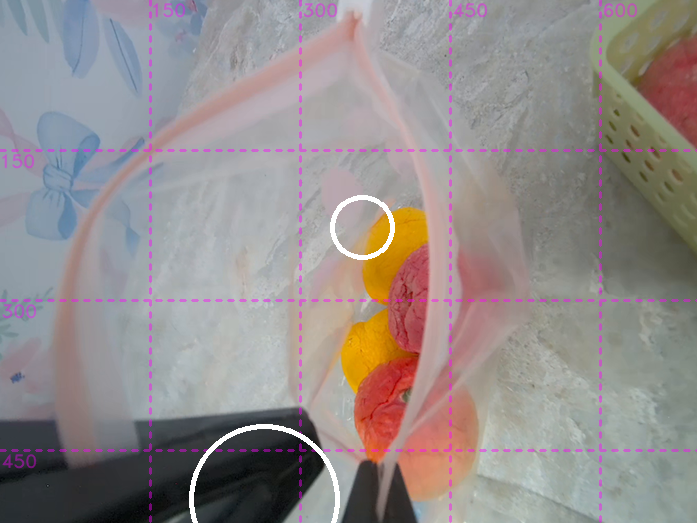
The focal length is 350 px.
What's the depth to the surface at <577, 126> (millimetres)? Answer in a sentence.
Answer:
The camera is separated from the surface at <577, 126> by 237 mm.
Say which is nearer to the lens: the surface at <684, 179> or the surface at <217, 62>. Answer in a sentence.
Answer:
Depth-wise, of the surface at <684, 179> and the surface at <217, 62>, the nearer is the surface at <684, 179>.
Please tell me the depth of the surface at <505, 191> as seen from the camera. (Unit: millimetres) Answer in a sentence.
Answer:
The estimated depth of the surface at <505, 191> from the camera is 255 mm.
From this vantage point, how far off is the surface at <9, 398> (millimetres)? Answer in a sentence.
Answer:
From where the picture was taken, the surface at <9, 398> is about 474 mm away.
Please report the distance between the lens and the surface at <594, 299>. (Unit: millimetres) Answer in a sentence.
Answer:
The distance from the camera to the surface at <594, 299> comes out to 212 mm.
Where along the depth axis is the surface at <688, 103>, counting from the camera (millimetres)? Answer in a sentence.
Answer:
In camera coordinates, the surface at <688, 103> has a depth of 161 mm.
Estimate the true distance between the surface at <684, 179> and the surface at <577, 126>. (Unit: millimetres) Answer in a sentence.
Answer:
In the real scene, the surface at <684, 179> and the surface at <577, 126> are separated by 98 mm, point to point.
